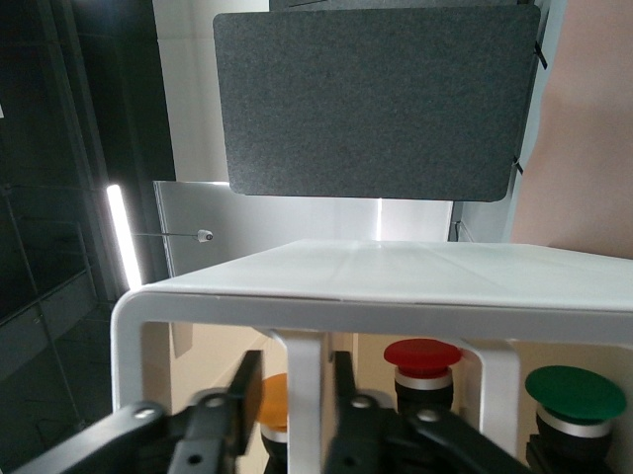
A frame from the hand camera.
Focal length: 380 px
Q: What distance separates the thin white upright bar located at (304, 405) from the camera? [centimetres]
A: 13.2 cm
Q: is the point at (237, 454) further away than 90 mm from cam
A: Yes
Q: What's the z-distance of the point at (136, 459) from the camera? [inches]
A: 4.1 in
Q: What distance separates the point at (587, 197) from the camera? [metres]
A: 0.363 m
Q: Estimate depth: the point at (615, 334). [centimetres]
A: 11.8 cm
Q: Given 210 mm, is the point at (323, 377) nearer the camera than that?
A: Yes
